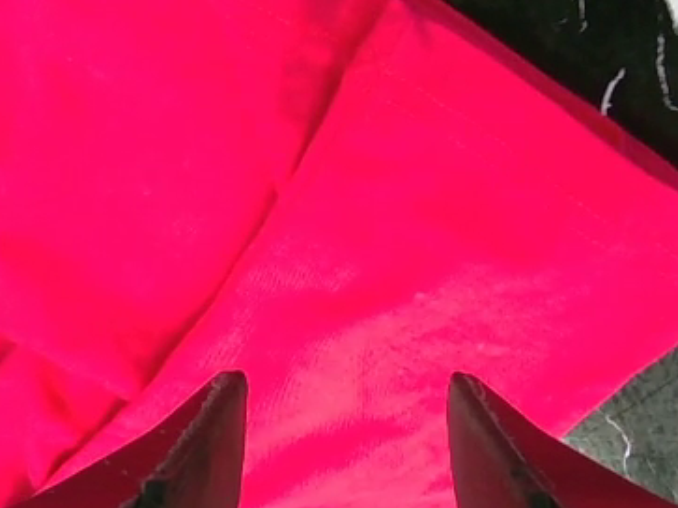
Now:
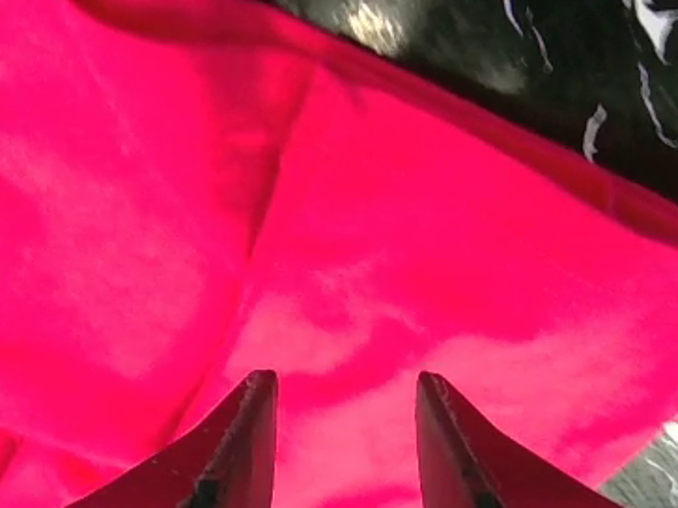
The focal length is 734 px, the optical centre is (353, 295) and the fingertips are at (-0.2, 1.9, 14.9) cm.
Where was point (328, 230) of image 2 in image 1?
[372, 149]
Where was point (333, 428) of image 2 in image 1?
[333, 350]
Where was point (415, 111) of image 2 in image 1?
[470, 46]
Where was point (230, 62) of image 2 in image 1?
out of view
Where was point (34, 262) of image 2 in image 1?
[74, 155]
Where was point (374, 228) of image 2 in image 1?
[413, 153]
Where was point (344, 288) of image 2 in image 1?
[373, 210]
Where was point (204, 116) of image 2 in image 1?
[287, 23]
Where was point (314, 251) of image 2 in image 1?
[355, 167]
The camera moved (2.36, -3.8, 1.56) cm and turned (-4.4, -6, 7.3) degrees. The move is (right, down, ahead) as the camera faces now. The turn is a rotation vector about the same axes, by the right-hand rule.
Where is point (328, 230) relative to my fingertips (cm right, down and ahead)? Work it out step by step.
Same point in image 1: (372, 149)
Lens distortion: small
Without the rotation = (372, 149) rotated by (4.4, 6, -7.3) degrees = (427, 82)
Disparity in y = 82 - 230 = -148 px
Pixels from centre = 82 - 295 = -213 px
Depth = (focal length * move down - pixels from centre * move ahead) / disparity = (734 * (-3.8) - (-213) * 1.56) / (-148) = (-2789.2 - (-332.28)) / (-148) = -2456.92 / (-148) = 16.6 cm
Right of the camera = (x - centre x) * depth / focal length = (328 - 353) * 16.6 / 734 = -0.6 cm
Down from the camera = (y - centre y) * depth / focal length = (230 - 295) * 16.6 / 734 = -1.5 cm
Offset = (right, down, depth) - fingertips = (-0.6, -1.5, 16.6) - (-0.2, 1.9, 14.9) = (-0.4, -3.4, 1.7) cm
Would the fingertips close on that exact spot? no
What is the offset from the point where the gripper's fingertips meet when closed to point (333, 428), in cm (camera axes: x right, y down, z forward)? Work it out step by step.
Same point in image 1: (333, 350)
Lens distortion: small
Without the rotation = (333, 350) rotated by (4.4, 6, -7.3) degrees = (413, 291)
Disparity in y = 291 - 428 = -137 px
Pixels from centre = 291 - 295 = -4 px
Depth = (focal length * move down - pixels from centre * move ahead) / disparity = (734 * (-3.8) - (-4) * 1.56) / (-137) = (-2789.2 - (-6.24)) / (-137) = -2782.96 / (-137) = 20.3 cm
Right of the camera = (x - centre x) * depth / focal length = (333 - 353) * 20.3 / 734 = -0.6 cm
Down from the camera = (y - centre y) * depth / focal length = (428 - 295) * 20.3 / 734 = 3.7 cm
Offset = (right, down, depth) - fingertips = (-0.6, 3.7, 20.3) - (-0.2, 1.9, 14.9) = (-0.4, 1.8, 5.4) cm
Would the fingertips close on that exact spot? no
